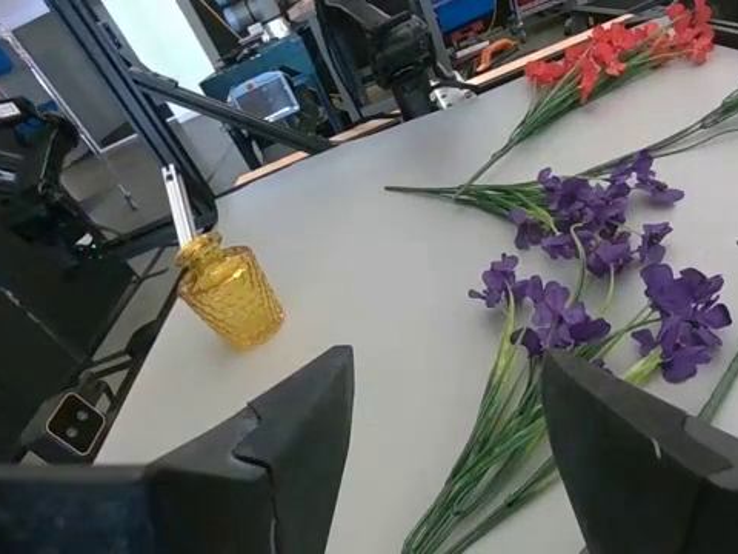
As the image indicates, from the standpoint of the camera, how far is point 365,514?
0.898ft

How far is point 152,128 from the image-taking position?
0.733 meters

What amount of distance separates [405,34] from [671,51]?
1.079ft

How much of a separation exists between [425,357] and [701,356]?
172 mm

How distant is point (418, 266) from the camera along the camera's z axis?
1.476 ft

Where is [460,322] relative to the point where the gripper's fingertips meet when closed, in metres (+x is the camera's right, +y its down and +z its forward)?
(0.050, 0.015, 0.259)

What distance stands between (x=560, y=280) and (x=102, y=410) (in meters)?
0.415

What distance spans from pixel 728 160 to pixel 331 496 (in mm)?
439

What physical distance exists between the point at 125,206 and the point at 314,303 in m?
4.226

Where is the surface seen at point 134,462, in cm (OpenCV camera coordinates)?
(-18.4, 14.6, 40.4)

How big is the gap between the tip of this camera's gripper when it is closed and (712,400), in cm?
20.3

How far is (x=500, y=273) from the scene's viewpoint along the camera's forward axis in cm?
34.9

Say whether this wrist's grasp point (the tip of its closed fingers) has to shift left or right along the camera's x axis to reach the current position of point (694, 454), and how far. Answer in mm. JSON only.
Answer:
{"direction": "right", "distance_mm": 23}

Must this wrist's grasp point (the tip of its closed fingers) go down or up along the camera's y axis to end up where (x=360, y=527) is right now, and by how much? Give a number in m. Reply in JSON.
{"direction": "down", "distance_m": 0.117}

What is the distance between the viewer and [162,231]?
2.741ft

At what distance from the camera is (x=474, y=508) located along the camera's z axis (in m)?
0.246

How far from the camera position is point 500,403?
28.4cm

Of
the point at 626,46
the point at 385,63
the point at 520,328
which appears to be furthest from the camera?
the point at 385,63

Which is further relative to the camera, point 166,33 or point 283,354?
point 166,33

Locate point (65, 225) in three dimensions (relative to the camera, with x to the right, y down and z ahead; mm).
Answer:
(-477, -81, 816)

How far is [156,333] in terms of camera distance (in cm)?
57.2

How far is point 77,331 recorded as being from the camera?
2.790 m

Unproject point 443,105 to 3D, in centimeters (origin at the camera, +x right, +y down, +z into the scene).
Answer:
(11.5, -26.0, 75.0)

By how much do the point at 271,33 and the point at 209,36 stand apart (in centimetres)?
73.1

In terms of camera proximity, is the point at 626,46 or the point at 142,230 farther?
the point at 142,230

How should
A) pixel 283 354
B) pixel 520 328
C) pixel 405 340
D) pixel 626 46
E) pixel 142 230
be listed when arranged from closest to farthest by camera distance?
pixel 520 328, pixel 405 340, pixel 283 354, pixel 626 46, pixel 142 230

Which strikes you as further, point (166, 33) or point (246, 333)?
point (166, 33)
